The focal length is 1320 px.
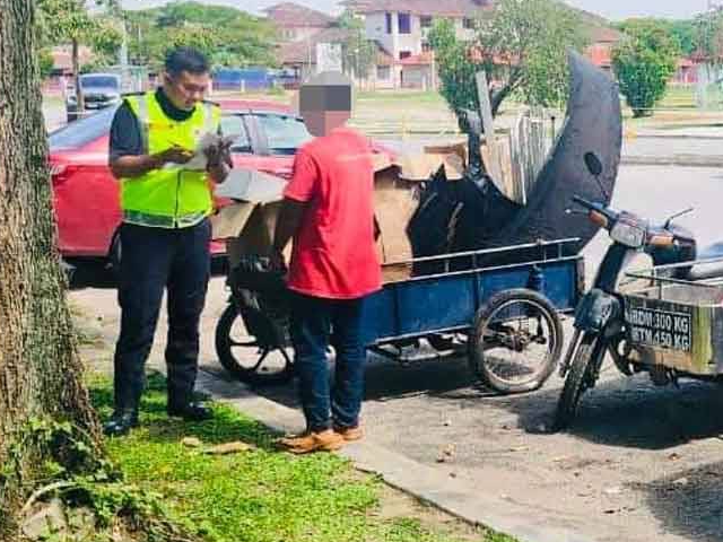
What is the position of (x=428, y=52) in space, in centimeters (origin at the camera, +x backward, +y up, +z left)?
(-426, 71, -22)

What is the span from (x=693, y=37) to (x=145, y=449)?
7.59 feet

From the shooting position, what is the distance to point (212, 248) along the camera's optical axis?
16.8 feet

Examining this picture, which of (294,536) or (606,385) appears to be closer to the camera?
(294,536)

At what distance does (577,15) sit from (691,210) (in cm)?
106

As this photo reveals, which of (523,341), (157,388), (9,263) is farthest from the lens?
(523,341)

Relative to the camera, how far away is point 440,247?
556 centimetres

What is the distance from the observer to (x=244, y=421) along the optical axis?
5156mm

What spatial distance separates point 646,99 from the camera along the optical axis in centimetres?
447

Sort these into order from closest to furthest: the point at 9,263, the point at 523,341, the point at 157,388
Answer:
the point at 9,263 < the point at 157,388 < the point at 523,341

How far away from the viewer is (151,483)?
436 cm

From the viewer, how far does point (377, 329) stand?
17.7ft

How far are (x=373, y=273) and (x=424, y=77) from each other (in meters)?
0.91

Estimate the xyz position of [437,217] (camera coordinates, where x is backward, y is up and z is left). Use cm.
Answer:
(-547, 22, -32)

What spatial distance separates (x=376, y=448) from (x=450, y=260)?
96 centimetres

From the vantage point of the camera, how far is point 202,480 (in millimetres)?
4496

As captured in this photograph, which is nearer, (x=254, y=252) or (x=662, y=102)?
(x=662, y=102)

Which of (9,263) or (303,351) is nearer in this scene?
(9,263)

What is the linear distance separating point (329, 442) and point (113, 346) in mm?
905

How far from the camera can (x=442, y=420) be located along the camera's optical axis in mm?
5332

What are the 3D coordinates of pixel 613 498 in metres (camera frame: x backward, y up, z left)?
(-4.55, -0.79, -0.87)

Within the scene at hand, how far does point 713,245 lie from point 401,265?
126 centimetres

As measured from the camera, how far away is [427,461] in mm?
4867
